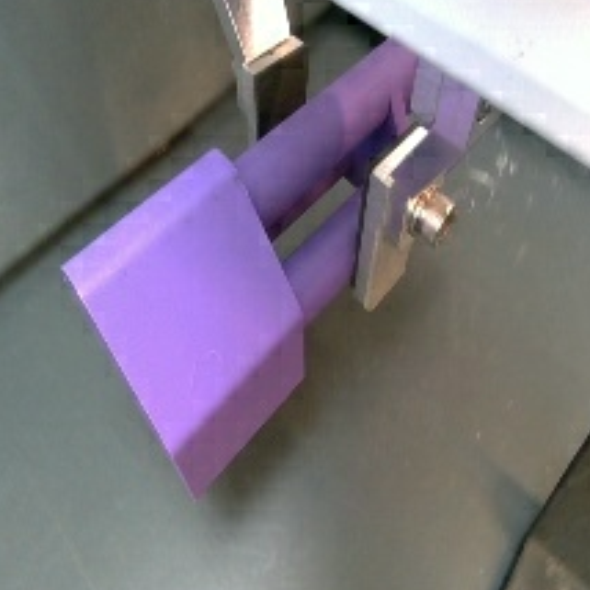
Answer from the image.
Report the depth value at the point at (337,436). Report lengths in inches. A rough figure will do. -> roughly 6 inches
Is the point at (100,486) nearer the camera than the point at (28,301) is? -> yes
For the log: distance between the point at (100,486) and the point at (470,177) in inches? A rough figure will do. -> roughly 8 inches
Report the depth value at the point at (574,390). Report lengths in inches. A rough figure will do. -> roughly 6 inches
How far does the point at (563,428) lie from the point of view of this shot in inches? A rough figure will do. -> roughly 6 inches
